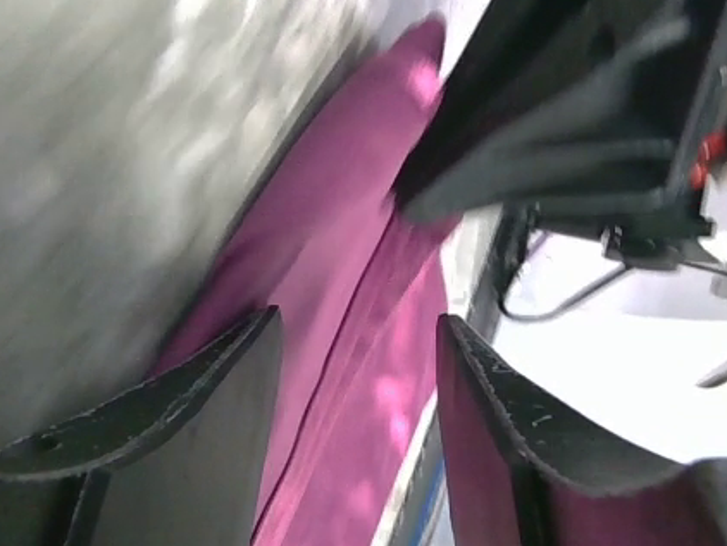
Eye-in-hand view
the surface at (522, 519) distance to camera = 6.6 centimeters.
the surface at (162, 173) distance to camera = 11.2 centimeters.
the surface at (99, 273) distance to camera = 10.3 centimeters.
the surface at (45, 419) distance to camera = 10.0 centimeters.
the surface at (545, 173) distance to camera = 19.2 centimeters.
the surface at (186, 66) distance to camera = 11.1 centimeters.
